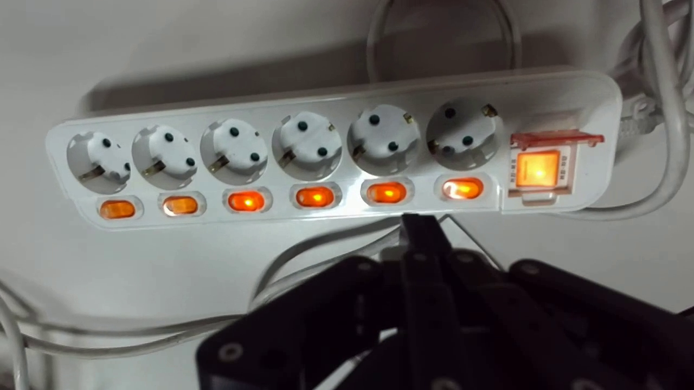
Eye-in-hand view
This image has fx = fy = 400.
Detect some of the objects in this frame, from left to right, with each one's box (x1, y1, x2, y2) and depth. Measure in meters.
white cable: [0, 298, 30, 390]; 0.315 m
white cable: [24, 321, 231, 359]; 0.324 m
white power strip: [46, 70, 622, 229]; 0.203 m
white cable: [366, 0, 522, 83]; 0.232 m
white cable: [557, 0, 690, 220]; 0.183 m

